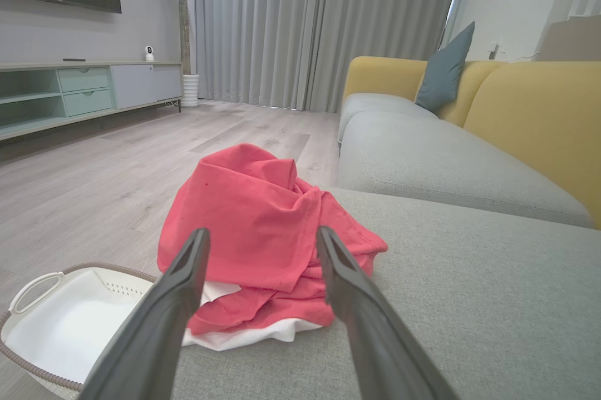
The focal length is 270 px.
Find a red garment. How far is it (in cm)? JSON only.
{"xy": [245, 198], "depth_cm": 24.5}
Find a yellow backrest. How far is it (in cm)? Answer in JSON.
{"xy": [543, 106], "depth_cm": 87.5}
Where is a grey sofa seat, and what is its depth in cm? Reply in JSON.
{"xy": [497, 281], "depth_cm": 29.4}
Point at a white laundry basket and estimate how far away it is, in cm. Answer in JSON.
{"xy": [52, 335], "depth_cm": 50.6}
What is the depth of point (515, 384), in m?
0.202
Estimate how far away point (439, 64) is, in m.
1.705
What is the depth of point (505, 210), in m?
0.611
